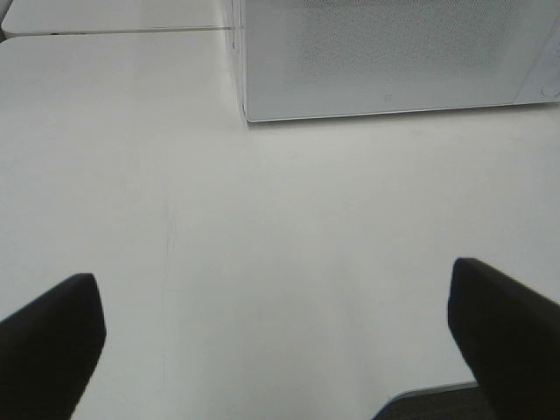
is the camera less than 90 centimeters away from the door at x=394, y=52 Yes.
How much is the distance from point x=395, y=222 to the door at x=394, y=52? The distance is about 18.5 centimeters.
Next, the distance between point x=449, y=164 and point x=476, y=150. Approximately 4.5 centimeters.
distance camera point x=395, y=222 44.8 centimeters from the camera.
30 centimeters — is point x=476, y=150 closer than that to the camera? No.
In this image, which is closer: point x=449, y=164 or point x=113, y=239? Point x=113, y=239 is closest.
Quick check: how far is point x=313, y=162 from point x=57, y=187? My estimate is 28.0 centimeters.
